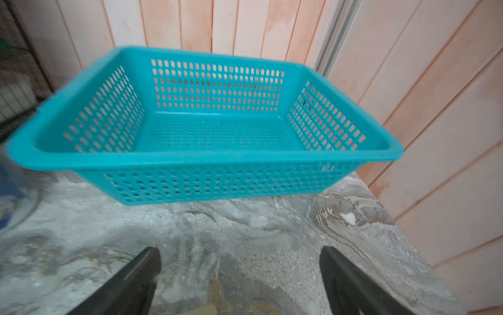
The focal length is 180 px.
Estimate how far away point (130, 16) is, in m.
0.347
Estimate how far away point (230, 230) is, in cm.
21.4
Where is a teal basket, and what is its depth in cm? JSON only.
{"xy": [207, 159], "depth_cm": 14.5}
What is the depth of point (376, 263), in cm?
20.9
